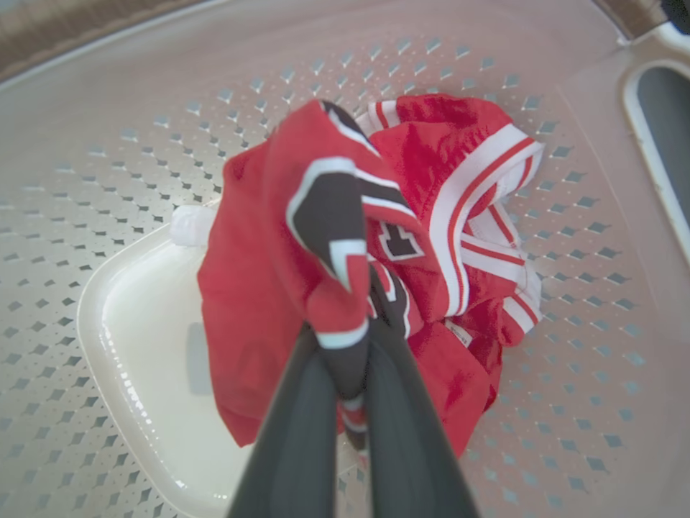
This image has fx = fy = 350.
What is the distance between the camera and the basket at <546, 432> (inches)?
About 6.7 inches.

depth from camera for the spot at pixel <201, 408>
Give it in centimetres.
Looks like 22.8 centimetres.

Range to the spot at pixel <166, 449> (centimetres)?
Looks like 22.1 centimetres.

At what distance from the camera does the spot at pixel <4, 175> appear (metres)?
I'd estimate 0.111 metres.

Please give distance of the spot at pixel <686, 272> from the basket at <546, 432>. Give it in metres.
0.099 metres or so.

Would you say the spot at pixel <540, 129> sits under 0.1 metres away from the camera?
No.

